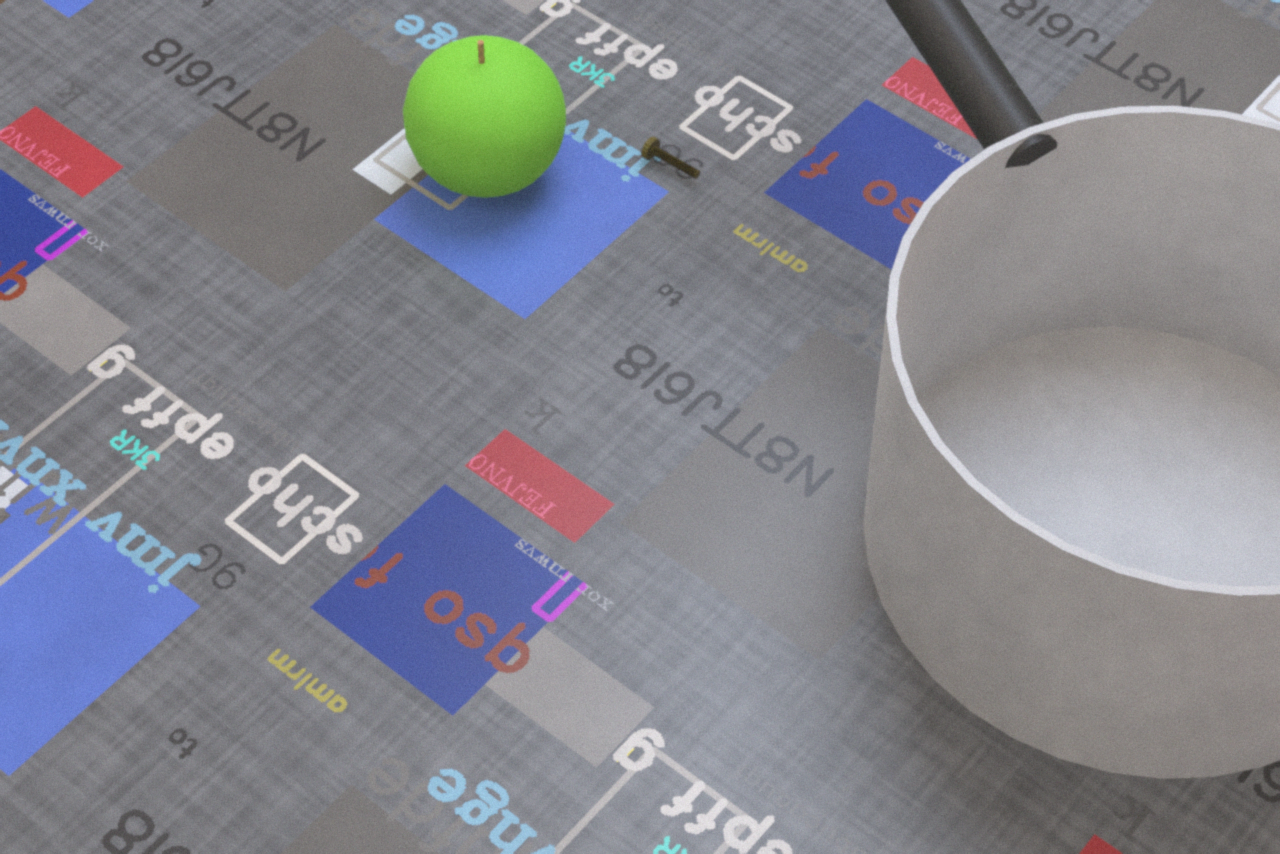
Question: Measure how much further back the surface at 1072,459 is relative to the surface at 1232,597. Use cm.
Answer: 16.6 cm

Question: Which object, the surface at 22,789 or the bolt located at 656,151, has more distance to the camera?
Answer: The bolt located at 656,151

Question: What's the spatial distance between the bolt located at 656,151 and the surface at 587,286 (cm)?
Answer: 7.2 cm

